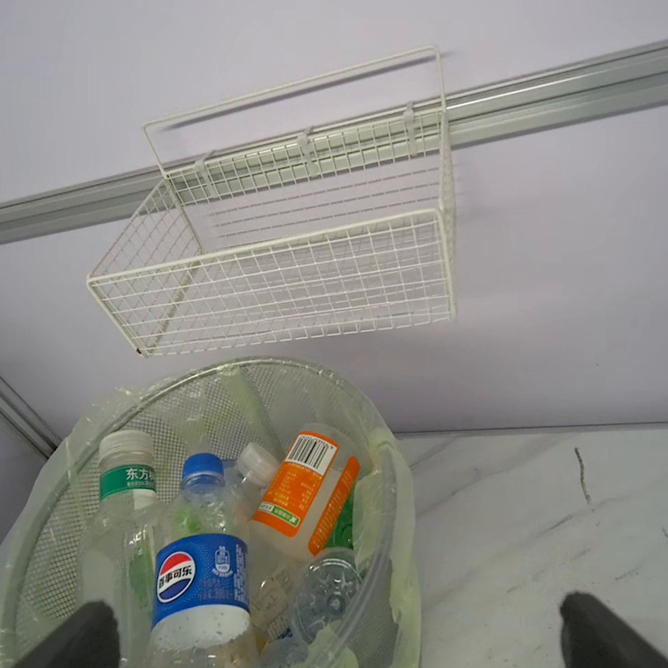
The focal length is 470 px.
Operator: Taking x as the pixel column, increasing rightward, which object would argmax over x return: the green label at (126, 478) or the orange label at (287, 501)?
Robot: the orange label
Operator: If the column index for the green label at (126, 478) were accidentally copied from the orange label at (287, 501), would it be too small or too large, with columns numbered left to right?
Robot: too large
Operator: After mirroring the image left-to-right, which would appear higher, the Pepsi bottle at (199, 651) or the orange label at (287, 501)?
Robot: the orange label
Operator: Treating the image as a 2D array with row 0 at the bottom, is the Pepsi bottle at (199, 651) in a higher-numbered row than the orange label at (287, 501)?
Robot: no
